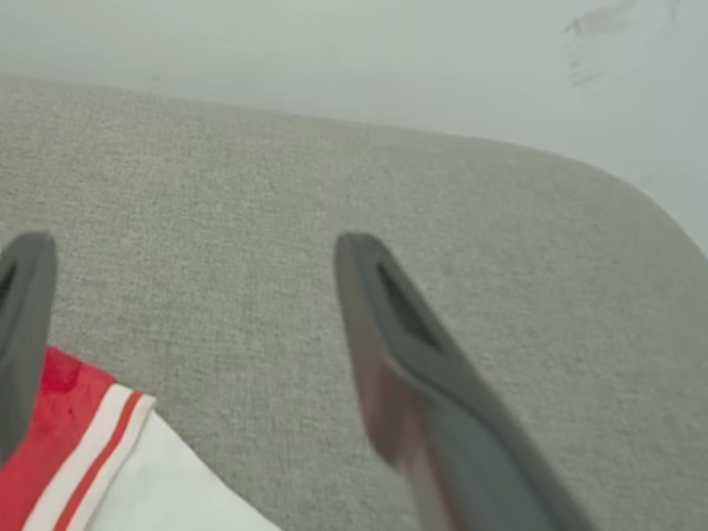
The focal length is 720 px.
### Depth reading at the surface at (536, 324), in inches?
13.4

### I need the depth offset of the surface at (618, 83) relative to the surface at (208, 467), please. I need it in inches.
16.8

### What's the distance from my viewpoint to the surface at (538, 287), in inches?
14.3

